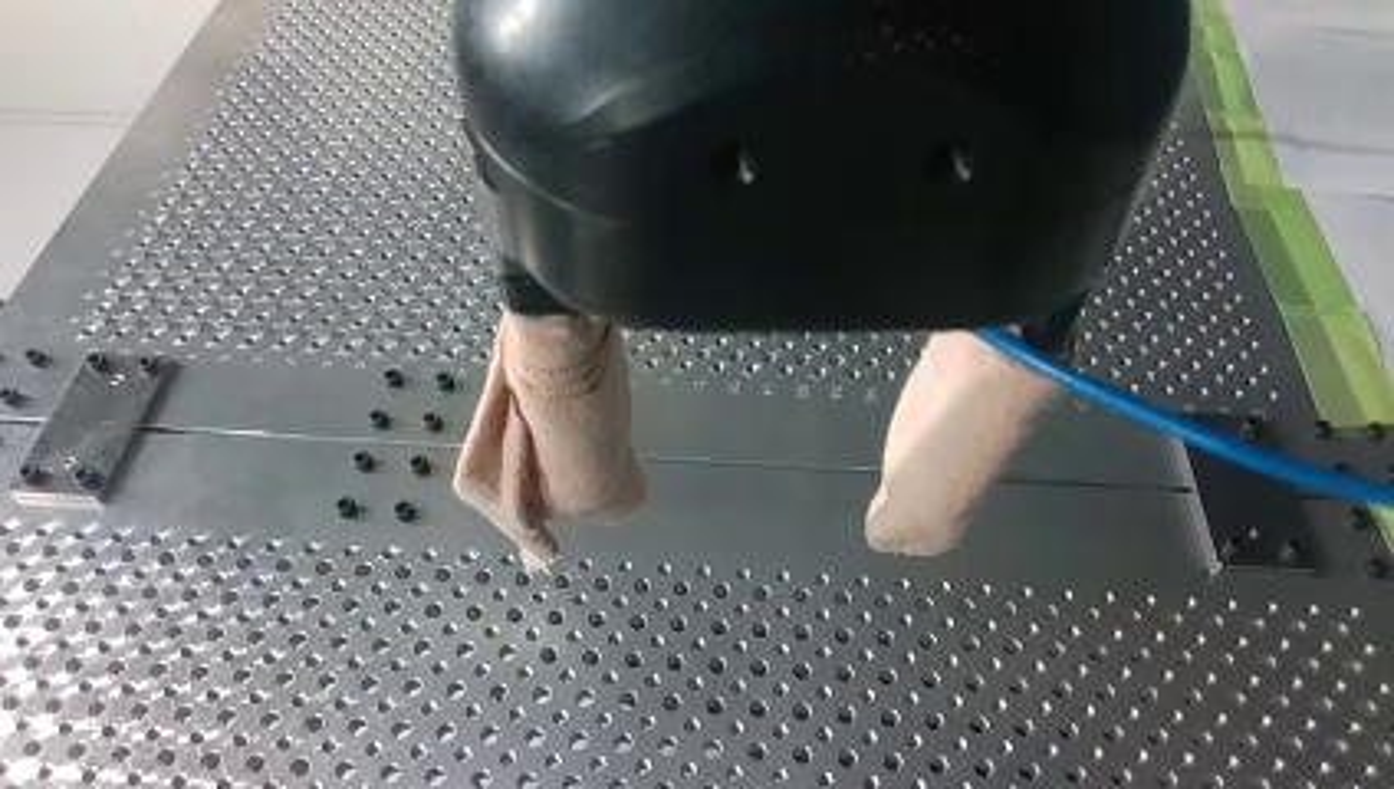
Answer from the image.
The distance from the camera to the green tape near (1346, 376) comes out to 606 millimeters.
